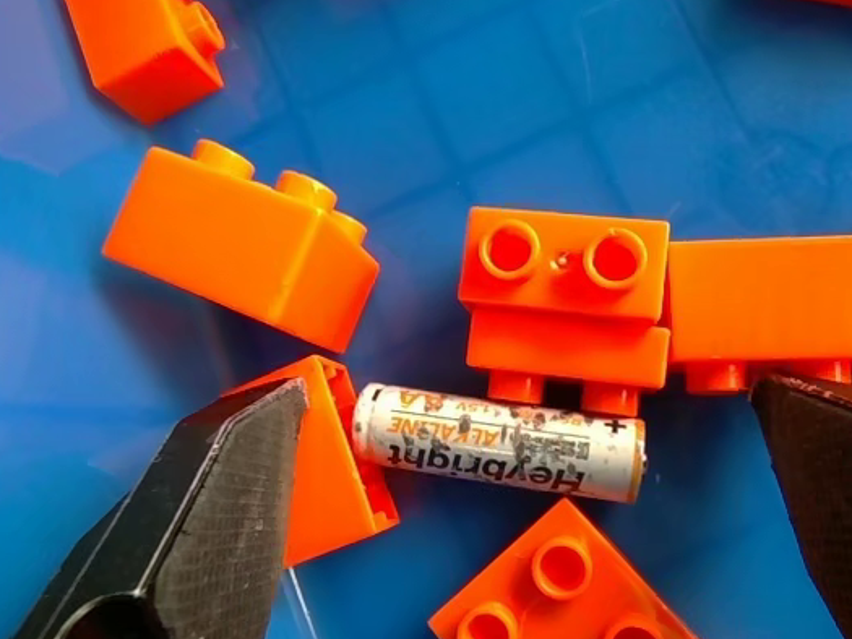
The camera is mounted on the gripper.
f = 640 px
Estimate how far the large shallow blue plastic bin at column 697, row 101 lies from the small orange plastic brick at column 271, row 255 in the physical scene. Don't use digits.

eight centimetres

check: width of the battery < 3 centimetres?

yes

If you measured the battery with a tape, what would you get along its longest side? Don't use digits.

four centimetres

